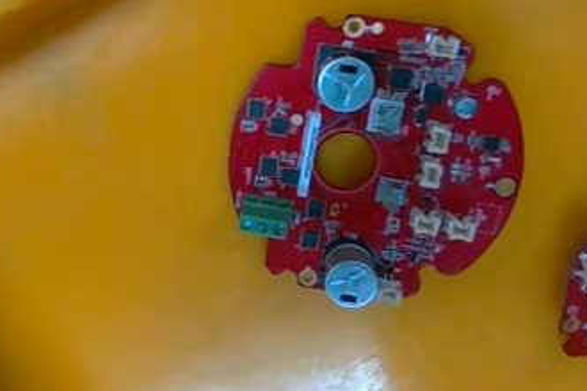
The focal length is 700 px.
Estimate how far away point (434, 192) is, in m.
0.22
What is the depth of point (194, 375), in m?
0.25
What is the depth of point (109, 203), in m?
0.23
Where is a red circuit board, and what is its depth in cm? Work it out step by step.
Position in the image: (470, 185)
Opposite edges: (235, 127), (517, 187)
Apparent span = sqrt((517 - 235)^2 + (187 - 127)^2) = 288 px
Physical span ≈ 9.0 cm
Distance from the camera = focal length * physical span / apparent span = 700 * 9.0 / 288 = 21.9 cm
